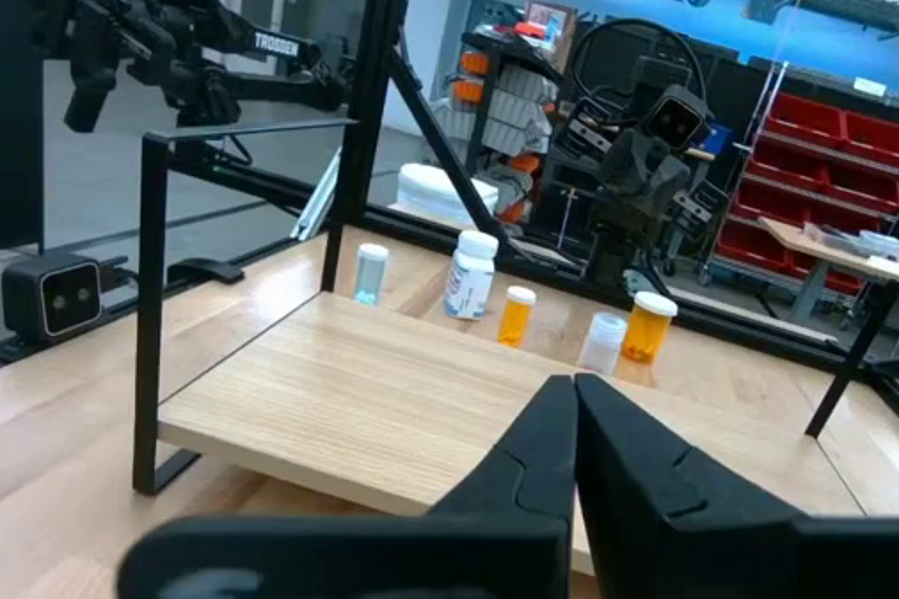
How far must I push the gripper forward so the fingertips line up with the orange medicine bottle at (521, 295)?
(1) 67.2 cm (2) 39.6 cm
(2) 39.6 cm
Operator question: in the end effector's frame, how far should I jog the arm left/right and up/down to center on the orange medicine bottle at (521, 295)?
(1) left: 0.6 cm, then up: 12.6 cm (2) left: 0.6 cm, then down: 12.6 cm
(2) left: 0.6 cm, then down: 12.6 cm
